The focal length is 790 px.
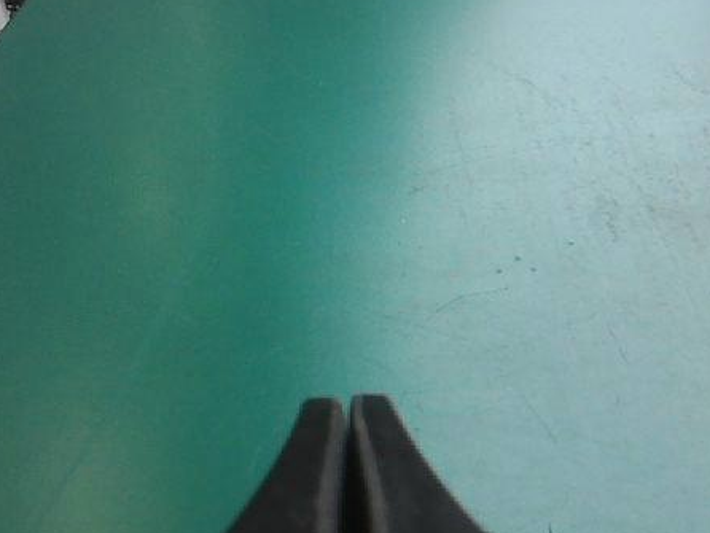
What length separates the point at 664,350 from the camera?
346 mm

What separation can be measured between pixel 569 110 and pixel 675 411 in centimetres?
23.6

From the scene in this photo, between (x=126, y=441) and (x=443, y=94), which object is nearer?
(x=126, y=441)

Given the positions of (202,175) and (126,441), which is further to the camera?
(202,175)

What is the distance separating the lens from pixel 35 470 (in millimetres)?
317

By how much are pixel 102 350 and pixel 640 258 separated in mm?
261

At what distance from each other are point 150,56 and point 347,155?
206 mm

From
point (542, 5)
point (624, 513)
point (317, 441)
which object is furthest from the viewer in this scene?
point (542, 5)

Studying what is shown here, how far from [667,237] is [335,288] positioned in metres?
0.170

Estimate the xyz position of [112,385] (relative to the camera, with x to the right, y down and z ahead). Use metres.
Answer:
(-0.107, 0.053, 0.347)

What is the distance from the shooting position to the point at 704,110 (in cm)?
48.9

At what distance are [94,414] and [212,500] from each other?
0.233 ft

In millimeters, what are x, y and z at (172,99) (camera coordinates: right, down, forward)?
(-125, -115, 535)

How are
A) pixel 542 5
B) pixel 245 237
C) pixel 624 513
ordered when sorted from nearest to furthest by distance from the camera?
pixel 624 513
pixel 245 237
pixel 542 5

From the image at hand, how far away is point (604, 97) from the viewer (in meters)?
0.506

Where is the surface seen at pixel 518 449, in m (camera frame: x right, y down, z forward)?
(0.064, 0.072, 0.312)

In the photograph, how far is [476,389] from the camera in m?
0.335

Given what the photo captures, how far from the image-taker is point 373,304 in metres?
0.376

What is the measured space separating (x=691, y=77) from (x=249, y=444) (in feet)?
1.260

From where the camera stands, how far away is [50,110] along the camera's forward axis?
53.0cm

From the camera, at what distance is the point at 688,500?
0.292 meters

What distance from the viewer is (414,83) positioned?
0.534 metres

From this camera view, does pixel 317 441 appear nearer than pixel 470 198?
Yes
